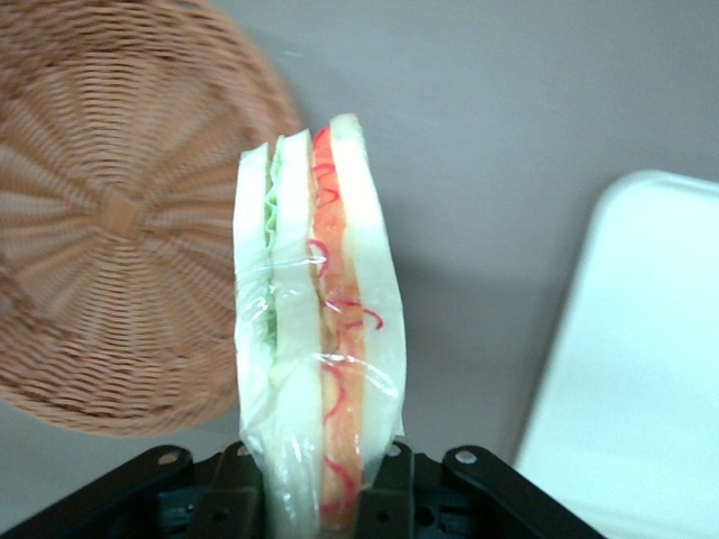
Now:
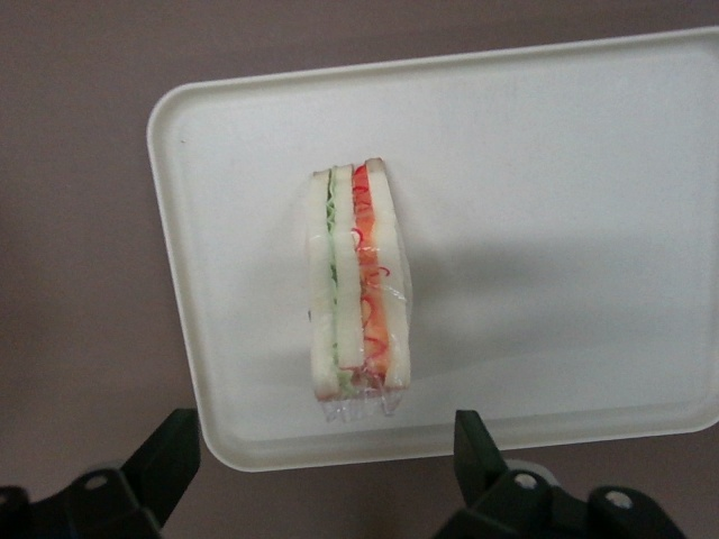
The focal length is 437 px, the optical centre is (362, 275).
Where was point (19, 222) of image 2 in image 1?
[431, 234]
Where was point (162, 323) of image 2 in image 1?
[514, 363]
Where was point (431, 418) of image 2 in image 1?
out of view
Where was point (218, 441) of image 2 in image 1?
hidden
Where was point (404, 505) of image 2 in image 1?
out of view
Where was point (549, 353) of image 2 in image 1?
out of view
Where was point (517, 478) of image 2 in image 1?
on the gripper
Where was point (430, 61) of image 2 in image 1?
out of view
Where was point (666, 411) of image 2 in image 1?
out of view
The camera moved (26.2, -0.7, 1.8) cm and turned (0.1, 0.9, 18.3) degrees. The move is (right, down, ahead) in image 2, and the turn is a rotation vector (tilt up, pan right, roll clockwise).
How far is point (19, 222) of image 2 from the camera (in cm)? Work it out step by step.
In image 1: (431, 234)
Lens distortion: small
Corrected for the turn = (431, 234) rotated by (-0.1, -0.9, -18.3) degrees = (408, 216)
Disparity in x = 408 - 19 = 389 px
Pixels from centre = 408 - 362 = 46 px
Depth = (focal length · move right - pixels from centre · move ahead) / disparity = (437 · 26.2 - 46 · 1.8) / 389 = (11449.4 - 82.8) / 389 = 11366.6 / 389 = 29.2 cm
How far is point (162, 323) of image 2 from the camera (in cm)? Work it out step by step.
In image 1: (514, 363)
Lens distortion: small
Corrected for the turn = (514, 363) rotated by (-0.1, -0.9, -18.3) degrees = (526, 312)
Disparity in x = 526 - 162 = 364 px
Pixels from centre = 526 - 362 = 164 px
Depth = (focal length · move right - pixels from centre · move ahead) / disparity = (437 · 26.2 - 164 · 1.8) / 364 = (11449.4 - 295.2) / 364 = 11154.2 / 364 = 30.6 cm
